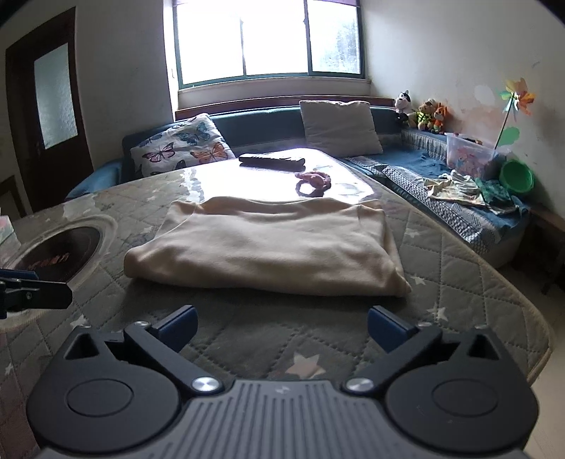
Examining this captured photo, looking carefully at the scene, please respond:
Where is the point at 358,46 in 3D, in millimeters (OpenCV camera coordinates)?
(899, -2321, 2332)

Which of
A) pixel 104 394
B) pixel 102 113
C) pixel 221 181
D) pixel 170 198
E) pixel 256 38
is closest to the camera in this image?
pixel 104 394

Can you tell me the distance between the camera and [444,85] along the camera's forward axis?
1520 mm

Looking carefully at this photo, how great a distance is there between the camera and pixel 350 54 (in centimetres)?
238.4

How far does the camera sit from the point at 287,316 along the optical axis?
206 millimetres

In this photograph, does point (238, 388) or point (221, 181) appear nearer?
point (238, 388)

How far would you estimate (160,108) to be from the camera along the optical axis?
5.473 ft

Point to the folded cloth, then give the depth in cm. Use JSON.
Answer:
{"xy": [268, 244], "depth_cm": 25.4}

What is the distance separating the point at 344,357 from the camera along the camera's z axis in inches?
6.64

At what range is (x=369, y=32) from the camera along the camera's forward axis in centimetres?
211.2

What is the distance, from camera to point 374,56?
2232 mm

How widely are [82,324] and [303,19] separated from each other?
3186 mm

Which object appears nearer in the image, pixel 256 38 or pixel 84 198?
pixel 84 198

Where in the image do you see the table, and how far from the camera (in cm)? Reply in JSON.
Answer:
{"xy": [459, 282], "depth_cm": 21.7}

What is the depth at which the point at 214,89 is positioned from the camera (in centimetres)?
216.7

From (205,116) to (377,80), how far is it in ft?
6.474

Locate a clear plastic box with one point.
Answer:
[470, 155]

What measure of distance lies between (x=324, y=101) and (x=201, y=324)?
1.987 m

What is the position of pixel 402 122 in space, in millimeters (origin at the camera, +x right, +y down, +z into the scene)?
(1059, -1075, 1960)

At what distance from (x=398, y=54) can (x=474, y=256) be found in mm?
2630
